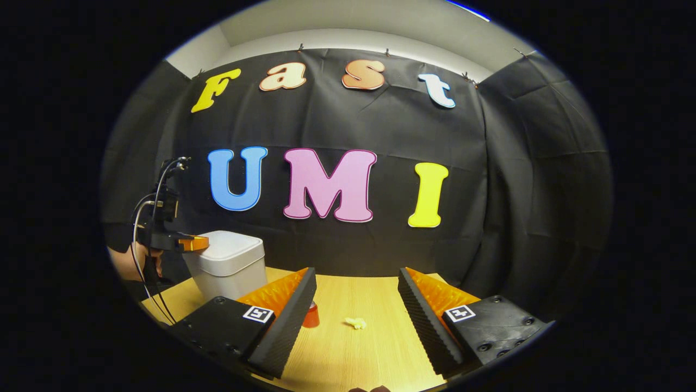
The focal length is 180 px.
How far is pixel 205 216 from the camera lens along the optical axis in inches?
23.06

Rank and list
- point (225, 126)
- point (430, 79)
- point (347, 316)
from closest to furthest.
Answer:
1. point (347, 316)
2. point (225, 126)
3. point (430, 79)

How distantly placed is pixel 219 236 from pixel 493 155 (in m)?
1.220

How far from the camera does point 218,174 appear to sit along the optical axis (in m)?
0.586

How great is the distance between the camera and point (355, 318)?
0.436 m

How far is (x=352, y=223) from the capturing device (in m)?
0.656

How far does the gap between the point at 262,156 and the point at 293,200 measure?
24.1cm

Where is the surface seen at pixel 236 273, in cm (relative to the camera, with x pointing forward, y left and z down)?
(30.3, 26.5, 18.8)

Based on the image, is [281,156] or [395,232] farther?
[395,232]

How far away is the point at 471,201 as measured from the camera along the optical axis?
0.690 m

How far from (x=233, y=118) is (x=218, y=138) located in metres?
0.121

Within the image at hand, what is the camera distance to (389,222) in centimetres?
66.4

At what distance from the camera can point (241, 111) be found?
573 millimetres

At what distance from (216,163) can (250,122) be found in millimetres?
250

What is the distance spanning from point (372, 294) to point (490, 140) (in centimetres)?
103.9

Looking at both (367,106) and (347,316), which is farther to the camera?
(367,106)

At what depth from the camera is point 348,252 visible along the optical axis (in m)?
0.686

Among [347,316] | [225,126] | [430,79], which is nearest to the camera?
[347,316]

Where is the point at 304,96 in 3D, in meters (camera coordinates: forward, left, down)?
(0.596, 0.201, -0.515)

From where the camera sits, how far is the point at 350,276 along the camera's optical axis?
2.385ft

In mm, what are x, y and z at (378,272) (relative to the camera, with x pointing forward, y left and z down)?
(716, -126, 364)

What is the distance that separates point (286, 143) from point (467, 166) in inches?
31.95

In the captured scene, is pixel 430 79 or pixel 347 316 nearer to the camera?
pixel 347 316
